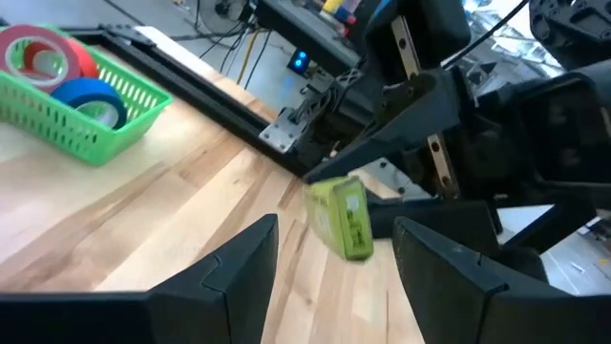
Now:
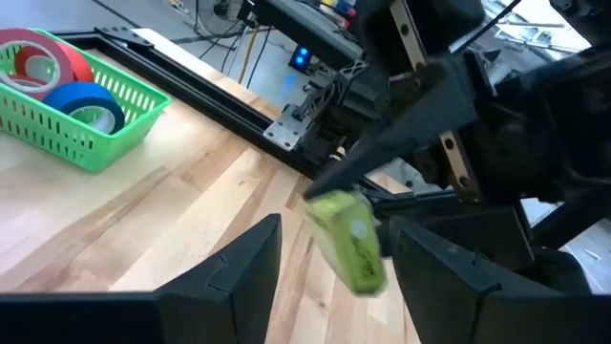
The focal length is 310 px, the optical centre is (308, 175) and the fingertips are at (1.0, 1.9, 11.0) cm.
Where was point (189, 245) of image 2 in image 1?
[185, 238]
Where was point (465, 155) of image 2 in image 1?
[448, 156]
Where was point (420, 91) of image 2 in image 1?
[412, 97]
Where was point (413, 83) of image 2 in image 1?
[407, 90]
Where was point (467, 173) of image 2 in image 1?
[449, 173]
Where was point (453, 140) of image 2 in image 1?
[439, 144]
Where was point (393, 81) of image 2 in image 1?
[388, 89]
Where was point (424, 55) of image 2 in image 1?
[418, 67]
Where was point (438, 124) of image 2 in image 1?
[427, 126]
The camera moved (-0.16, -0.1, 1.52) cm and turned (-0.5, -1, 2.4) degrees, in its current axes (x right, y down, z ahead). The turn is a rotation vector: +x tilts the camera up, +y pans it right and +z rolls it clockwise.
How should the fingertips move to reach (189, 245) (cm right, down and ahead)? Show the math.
Match in image 1: (185, 238)
Lens distortion: small
Corrected for the turn = (185, 238) rotated by (0.5, 1, -2.4) degrees = (194, 240)
Disparity in x = 194 - 189 = 5 px, too small to triangulate
Estimated depth ≈ 28.4 cm
Right of the camera = (x - centre x) * depth / focal length = (189 - 308) * 28.4 / 310 = -10.9 cm
Down from the camera = (y - centre y) * depth / focal length = (245 - 175) * 28.4 / 310 = 6.4 cm
Offset = (right, down, depth) - fingertips = (-10.9, 6.4, 28.4) - (1.0, 1.9, 11.0) = (-11.9, 4.5, 17.4) cm
Between the fingers? no
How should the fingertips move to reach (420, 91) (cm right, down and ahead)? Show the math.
Match in image 1: (412, 97)
Lens distortion: small
Corrected for the turn = (412, 97) rotated by (0.5, 1, -2.4) degrees = (415, 89)
Disparity in x = 415 - 420 = -5 px, too small to triangulate
Estimated depth ≈ 15.2 cm
Right of the camera = (x - centre x) * depth / focal length = (420 - 308) * 15.2 / 310 = 5.5 cm
Down from the camera = (y - centre y) * depth / focal length = (91 - 175) * 15.2 / 310 = -4.1 cm
Offset = (right, down, depth) - fingertips = (5.5, -4.1, 15.2) - (1.0, 1.9, 11.0) = (4.5, -6.0, 4.2) cm
Between the fingers? no
